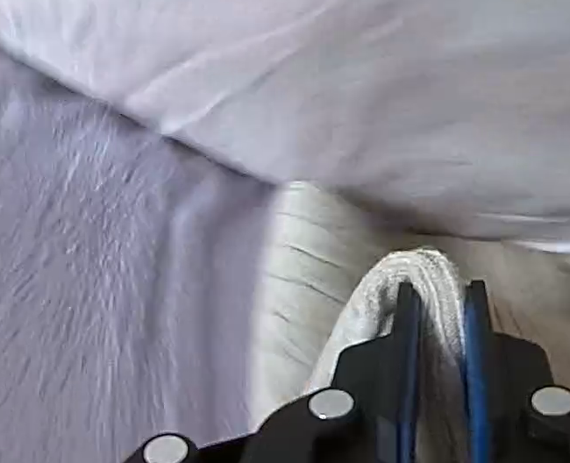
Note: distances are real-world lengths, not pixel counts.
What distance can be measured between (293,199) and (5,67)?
120 millimetres

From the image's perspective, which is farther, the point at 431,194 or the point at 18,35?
the point at 431,194

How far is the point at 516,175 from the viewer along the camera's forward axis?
0.597 feet

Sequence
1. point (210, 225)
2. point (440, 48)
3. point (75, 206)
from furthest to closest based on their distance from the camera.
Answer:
point (210, 225), point (75, 206), point (440, 48)

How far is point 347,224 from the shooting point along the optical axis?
0.635ft

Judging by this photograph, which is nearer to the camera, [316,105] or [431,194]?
[316,105]

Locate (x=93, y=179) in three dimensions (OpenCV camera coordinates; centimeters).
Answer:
(-6.9, -1.6, 18.3)

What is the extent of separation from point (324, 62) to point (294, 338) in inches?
3.24

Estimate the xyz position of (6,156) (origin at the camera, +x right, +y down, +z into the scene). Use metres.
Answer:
(-0.100, -0.022, 0.171)

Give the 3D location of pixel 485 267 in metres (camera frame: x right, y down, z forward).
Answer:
(0.083, 0.016, 0.216)

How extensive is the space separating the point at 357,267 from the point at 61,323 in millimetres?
100

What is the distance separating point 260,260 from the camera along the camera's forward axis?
192 millimetres

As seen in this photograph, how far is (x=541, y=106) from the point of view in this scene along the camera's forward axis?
0.16 m

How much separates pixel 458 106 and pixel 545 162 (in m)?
0.05

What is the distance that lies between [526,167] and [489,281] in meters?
0.06

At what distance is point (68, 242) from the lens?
0.549ft

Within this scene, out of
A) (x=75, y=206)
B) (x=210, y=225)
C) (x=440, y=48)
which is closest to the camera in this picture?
(x=440, y=48)

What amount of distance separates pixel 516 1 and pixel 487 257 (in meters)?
0.12

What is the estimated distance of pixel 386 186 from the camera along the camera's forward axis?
0.616 feet

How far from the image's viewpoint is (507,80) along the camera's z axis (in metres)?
0.15

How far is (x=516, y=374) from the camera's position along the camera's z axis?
0.08 meters

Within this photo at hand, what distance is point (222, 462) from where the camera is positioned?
7.9 cm
